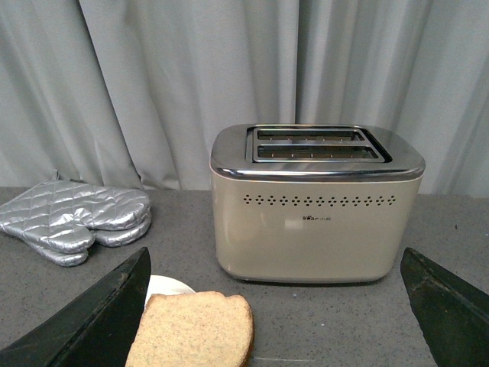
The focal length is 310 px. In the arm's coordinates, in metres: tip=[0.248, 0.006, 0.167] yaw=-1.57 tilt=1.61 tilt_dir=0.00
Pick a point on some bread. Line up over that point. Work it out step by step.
Bread: pixel (204, 328)
Going straight down, the gripper lands: below the image
Offset right in the image ≈ -0.060 m
Offset up in the image ≈ 0.145 m
Image right, in the arm's axes = (cos(yaw), sin(yaw)) = (cos(-1.57), sin(-1.57)) = (0.001, -1.000)
Image up, in the arm's axes = (-sin(yaw), cos(yaw)) = (1.000, 0.001)
Move = offset right × image right + offset up × image up = -0.060 × (0.001, -1.000) + 0.145 × (1.000, 0.001) = (0.145, 0.060) m
New position = tip + move = (0.248, 0.006) + (0.145, 0.060) = (0.393, 0.066) m
Distance to move = √(0.145² + 0.060²) = 0.157 m
Lined up to begin with (within 0.02 m)? 0.157 ≥ 0.02, so no
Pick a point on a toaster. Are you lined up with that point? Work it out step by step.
Toaster: pixel (313, 200)
Going straight down, the gripper lands: below the image
Offset right in the image ≈ 0.064 m
Offset up in the image ≈ 0.212 m
Image right, in the arm's axes = (cos(yaw), sin(yaw)) = (cos(-1.57), sin(-1.57)) = (0.001, -1.000)
Image up, in the arm's axes = (-sin(yaw), cos(yaw)) = (1.000, 0.001)
Move = offset right × image right + offset up × image up = 0.064 × (0.001, -1.000) + 0.212 × (1.000, 0.001) = (0.212, -0.064) m
New position = tip + move = (0.248, 0.006) + (0.212, -0.064) = (0.460, -0.058) m
Distance to move = √(0.212² + (-0.064)²) = 0.221 m
Lined up (within 0.02 m)? 0.221 ≥ 0.02, so no
